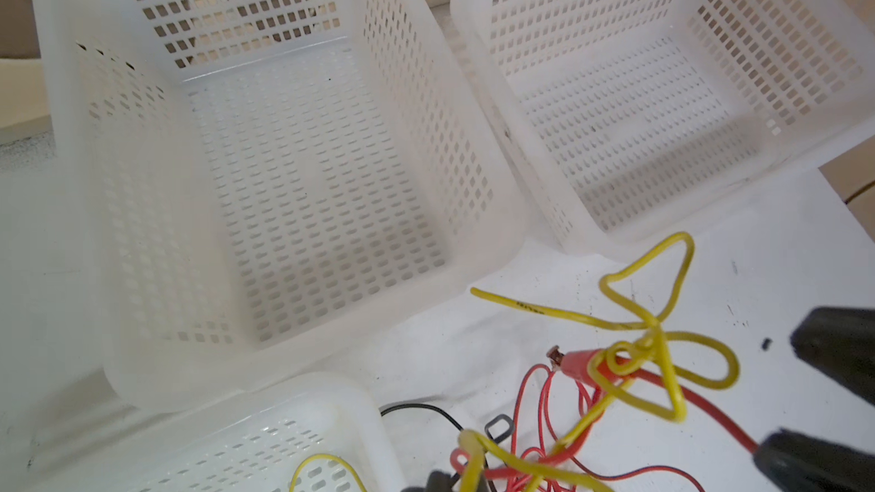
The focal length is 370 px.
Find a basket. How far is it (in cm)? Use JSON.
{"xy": [277, 146], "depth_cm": 36.1}
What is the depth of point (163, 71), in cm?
35.3
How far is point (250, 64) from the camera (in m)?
0.38
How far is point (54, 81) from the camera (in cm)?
24.8
